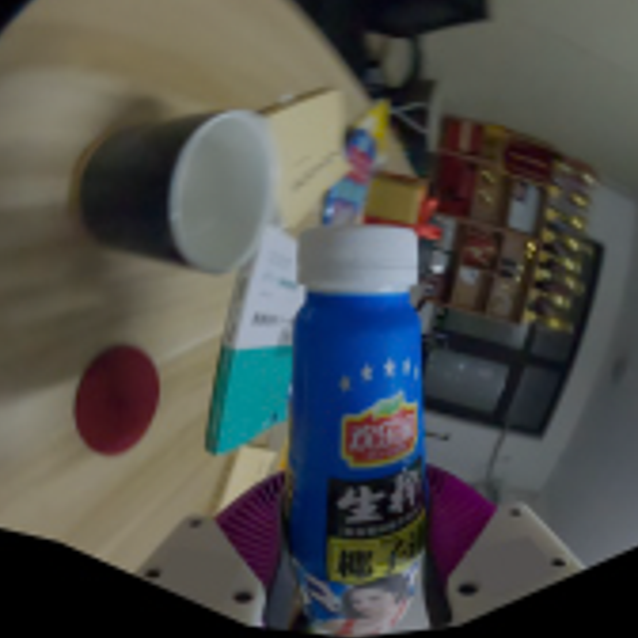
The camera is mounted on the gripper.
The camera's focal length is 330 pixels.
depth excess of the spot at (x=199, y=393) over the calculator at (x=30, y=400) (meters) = no calculator in this image
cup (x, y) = (x=184, y=184)
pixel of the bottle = (x=358, y=427)
